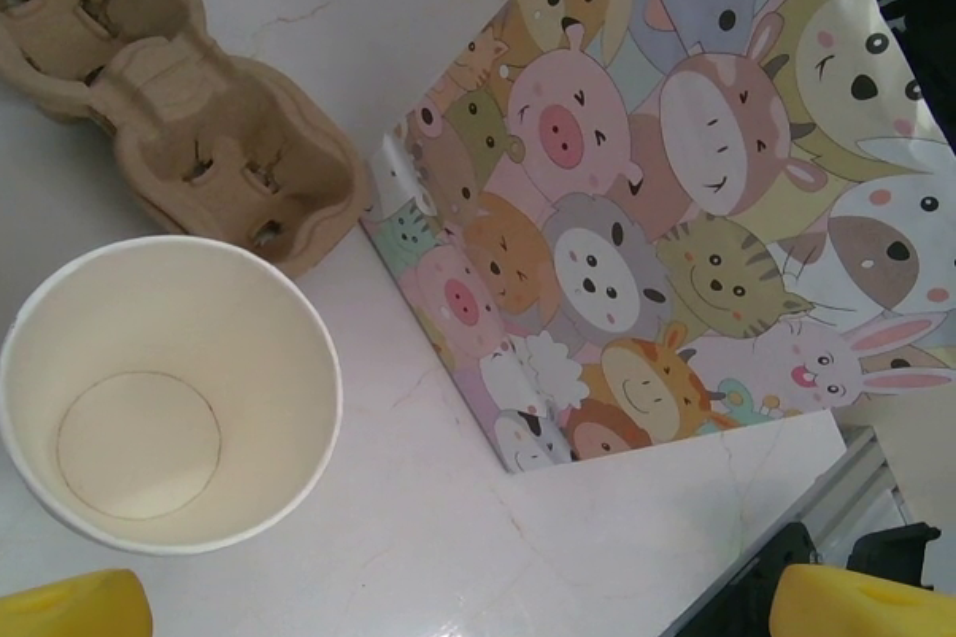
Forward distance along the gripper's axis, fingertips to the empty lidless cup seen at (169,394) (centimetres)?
16.2 centimetres

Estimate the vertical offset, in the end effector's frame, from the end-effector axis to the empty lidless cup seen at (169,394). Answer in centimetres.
Down 5.2 centimetres

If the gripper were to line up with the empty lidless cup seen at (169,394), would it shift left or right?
Left

